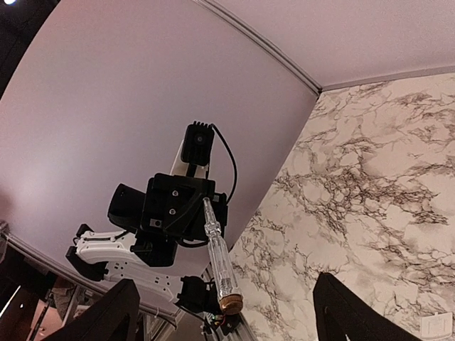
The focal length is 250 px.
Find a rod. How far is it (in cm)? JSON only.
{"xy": [221, 264], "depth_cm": 14.5}
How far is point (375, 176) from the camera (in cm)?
43.0
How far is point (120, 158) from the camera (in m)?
0.69
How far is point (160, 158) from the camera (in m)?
0.73
